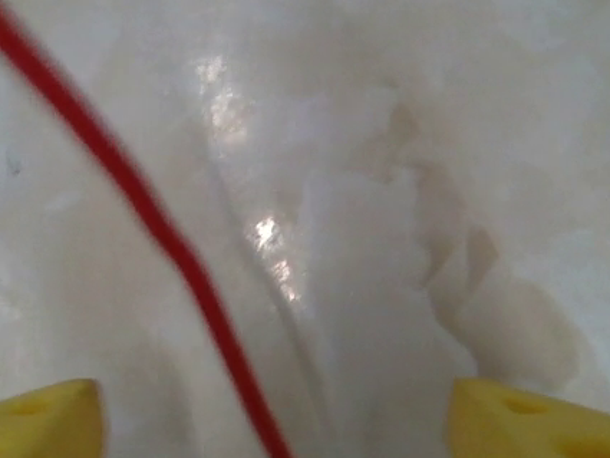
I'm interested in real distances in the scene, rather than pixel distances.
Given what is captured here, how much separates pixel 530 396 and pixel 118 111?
11.6 centimetres

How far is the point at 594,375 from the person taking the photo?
132 mm

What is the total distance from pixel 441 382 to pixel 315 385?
0.029 meters

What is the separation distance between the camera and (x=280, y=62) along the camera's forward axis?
14.6cm

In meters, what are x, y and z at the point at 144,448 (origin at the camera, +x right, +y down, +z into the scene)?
(-0.038, 0.051, 0.132)

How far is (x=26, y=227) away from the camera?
5.56 inches

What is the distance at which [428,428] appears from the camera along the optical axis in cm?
13.1

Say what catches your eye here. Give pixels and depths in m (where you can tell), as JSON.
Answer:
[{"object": "red cable", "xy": [147, 211]}, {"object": "table", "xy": [503, 61], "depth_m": 0.145}]

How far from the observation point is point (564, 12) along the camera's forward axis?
14.6 centimetres

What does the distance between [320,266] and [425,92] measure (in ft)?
0.170

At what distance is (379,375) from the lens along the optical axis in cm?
13.3

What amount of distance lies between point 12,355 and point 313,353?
0.074 m

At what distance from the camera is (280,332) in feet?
0.444

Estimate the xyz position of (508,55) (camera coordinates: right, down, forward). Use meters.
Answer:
(0.052, -0.045, 0.145)

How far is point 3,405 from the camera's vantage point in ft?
0.260
